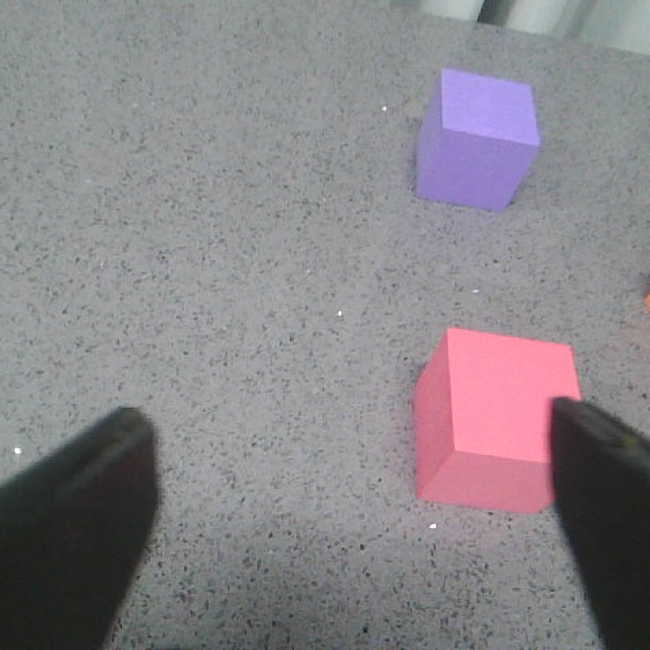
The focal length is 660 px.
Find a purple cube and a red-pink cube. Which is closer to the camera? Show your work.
Purple cube: at (480, 141), depth ≈ 39.7 cm
Red-pink cube: at (486, 389), depth ≈ 28.8 cm
Comparison: 28.8 < 39.7
Answer: red-pink cube
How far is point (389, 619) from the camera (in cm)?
28.4
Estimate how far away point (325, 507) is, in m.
0.306
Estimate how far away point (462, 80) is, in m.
0.423
